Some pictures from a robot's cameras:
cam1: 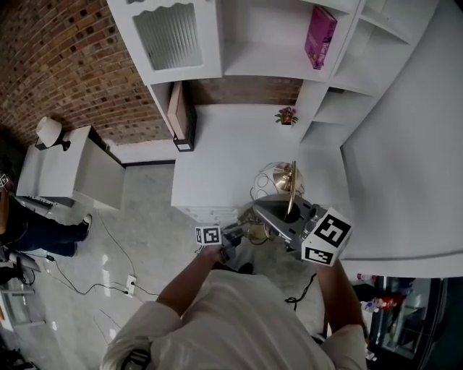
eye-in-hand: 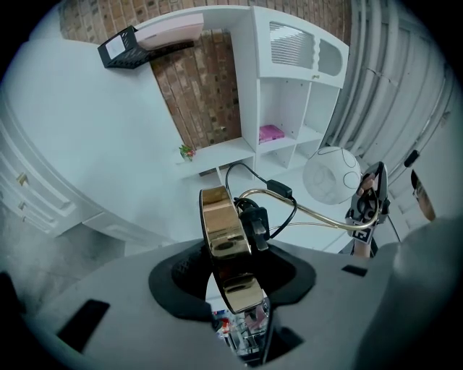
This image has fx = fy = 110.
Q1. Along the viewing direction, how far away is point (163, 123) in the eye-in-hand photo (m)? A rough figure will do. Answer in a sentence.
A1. In camera coordinates, point (163, 123) in the eye-in-hand photo has a depth of 0.53 m.

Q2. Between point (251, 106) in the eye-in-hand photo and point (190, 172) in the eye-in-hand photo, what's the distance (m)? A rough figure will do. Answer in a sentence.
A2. The straight-line distance between point (251, 106) in the eye-in-hand photo and point (190, 172) in the eye-in-hand photo is 0.50 m.

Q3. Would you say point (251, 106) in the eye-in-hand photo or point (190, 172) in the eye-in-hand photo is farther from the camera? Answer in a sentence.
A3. In terms of distance to the camera, between point (251, 106) in the eye-in-hand photo and point (190, 172) in the eye-in-hand photo the larger belongs to point (190, 172) in the eye-in-hand photo.

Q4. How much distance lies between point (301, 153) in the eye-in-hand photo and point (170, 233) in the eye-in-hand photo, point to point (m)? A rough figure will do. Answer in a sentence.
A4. A straight line from point (301, 153) in the eye-in-hand photo to point (170, 233) in the eye-in-hand photo would be 1.25 m long.

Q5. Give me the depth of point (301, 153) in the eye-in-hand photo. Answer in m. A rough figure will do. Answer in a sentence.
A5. Point (301, 153) in the eye-in-hand photo is at a depth of 0.99 m.

